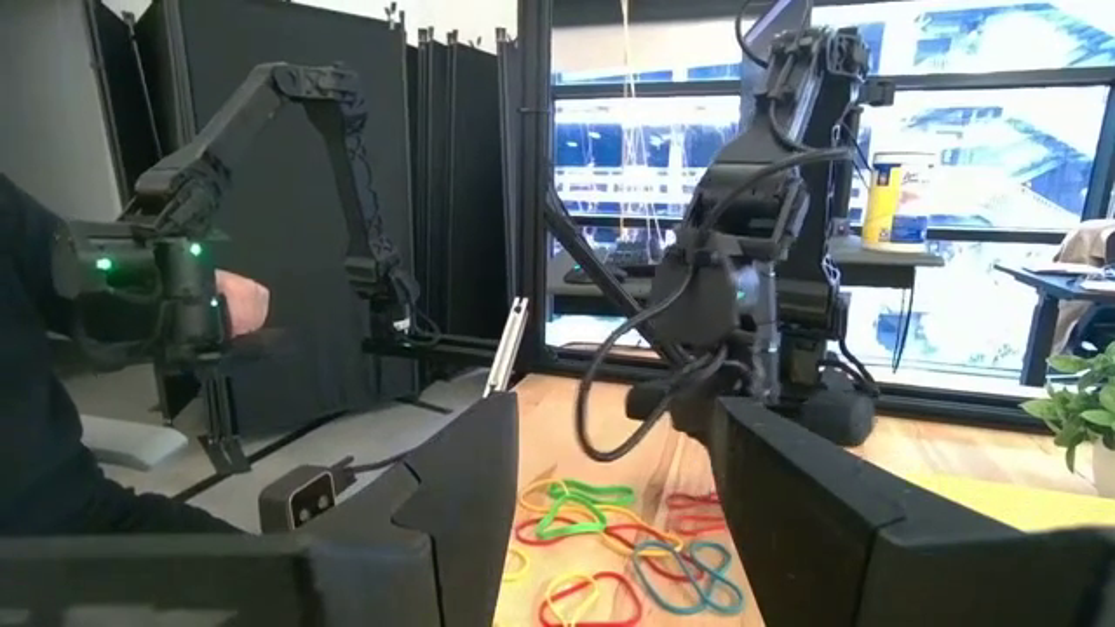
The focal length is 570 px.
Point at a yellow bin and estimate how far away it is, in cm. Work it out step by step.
Pixel: (896, 223)
Edge pixels: (892, 249), (905, 153)
Size in pixels = √((905 − 892)² + (249 − 153)²) = 97 px
Physical size ≈ 17.4 cm
Depth = focal length × physical size / size in pixels = 570 × 17.4 / 97 = 102.2 cm
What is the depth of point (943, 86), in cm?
292.2
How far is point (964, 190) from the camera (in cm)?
298.9
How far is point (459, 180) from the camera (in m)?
2.55
